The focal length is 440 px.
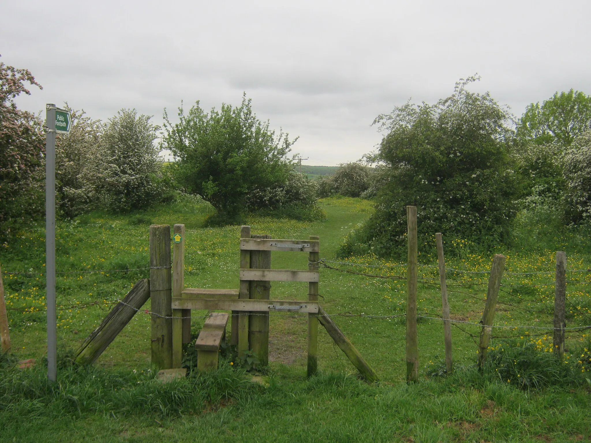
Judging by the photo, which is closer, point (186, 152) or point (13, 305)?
point (13, 305)

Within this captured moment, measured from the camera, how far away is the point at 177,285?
5.47m

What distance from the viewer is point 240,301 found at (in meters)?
5.50

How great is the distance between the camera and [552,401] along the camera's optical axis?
4.67 metres

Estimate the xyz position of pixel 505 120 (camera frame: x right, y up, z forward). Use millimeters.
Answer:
(7133, 3412, 14805)

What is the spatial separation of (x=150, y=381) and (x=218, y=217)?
20502mm

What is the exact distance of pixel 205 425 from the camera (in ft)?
14.3

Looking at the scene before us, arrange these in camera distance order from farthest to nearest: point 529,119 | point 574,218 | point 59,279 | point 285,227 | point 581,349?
1. point 529,119
2. point 285,227
3. point 574,218
4. point 59,279
5. point 581,349

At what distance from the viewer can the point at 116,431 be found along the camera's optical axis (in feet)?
14.0

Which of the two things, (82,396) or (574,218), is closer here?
(82,396)

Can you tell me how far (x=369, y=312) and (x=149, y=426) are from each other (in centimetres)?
560

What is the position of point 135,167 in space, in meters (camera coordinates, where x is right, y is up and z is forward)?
(-9.95, 3.33, 27.12)

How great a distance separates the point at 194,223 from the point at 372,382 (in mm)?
21006

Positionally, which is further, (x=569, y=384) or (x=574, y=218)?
(x=574, y=218)

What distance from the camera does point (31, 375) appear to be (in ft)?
16.0

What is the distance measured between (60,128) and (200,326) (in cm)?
352

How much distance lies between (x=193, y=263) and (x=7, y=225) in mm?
5144

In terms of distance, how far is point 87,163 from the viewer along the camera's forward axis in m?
25.8

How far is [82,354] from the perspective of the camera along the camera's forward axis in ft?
17.3

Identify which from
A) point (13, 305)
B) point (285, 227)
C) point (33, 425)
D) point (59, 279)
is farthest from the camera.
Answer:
point (285, 227)

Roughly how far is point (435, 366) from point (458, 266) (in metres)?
7.15

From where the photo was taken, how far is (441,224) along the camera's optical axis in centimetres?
1438

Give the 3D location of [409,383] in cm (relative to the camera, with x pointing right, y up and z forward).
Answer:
(140, -197, 532)
